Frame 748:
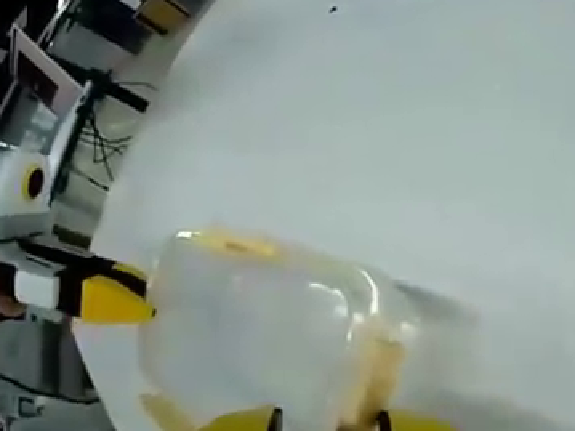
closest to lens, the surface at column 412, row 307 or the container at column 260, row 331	The surface at column 412, row 307
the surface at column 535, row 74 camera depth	166 mm
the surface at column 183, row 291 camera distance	237 mm
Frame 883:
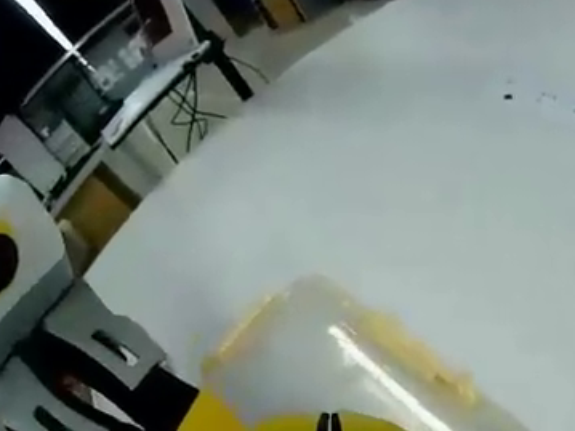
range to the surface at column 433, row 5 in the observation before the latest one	248 mm
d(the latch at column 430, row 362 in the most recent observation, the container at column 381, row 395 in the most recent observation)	37 mm
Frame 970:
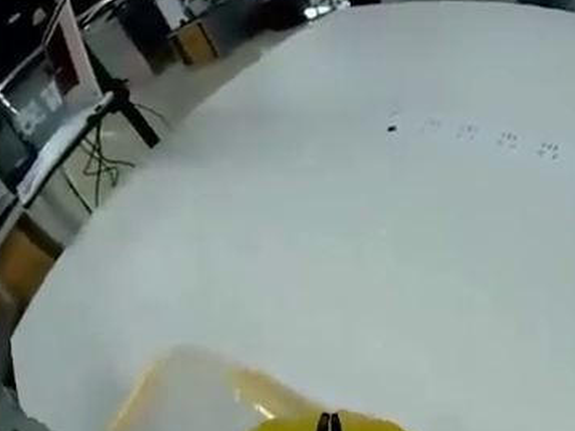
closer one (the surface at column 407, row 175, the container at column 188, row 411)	The container at column 188, row 411
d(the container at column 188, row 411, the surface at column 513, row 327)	246 mm
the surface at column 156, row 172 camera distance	569 mm
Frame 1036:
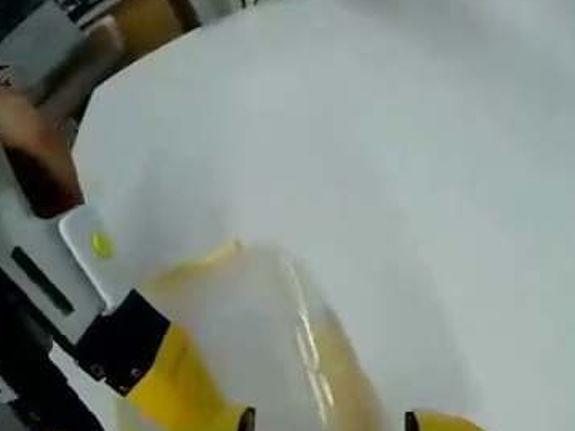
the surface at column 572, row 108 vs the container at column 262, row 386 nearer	The container at column 262, row 386
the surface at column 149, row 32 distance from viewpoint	1684 mm
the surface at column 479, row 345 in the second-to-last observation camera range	173 mm
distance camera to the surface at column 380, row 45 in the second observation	555 mm
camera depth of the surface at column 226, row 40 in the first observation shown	529 mm
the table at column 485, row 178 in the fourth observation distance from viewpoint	225 mm
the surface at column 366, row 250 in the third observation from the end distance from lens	268 mm
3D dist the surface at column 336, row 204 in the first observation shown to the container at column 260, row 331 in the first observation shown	102 mm
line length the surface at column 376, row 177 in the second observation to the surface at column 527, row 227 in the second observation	153 mm
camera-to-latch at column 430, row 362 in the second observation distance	181 mm
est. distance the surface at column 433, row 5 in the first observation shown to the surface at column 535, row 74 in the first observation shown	133 mm
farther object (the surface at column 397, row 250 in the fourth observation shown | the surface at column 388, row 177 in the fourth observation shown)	The surface at column 388, row 177 in the fourth observation shown
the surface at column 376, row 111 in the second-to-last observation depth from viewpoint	398 mm
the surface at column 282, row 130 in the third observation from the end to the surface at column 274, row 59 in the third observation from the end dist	3806 mm
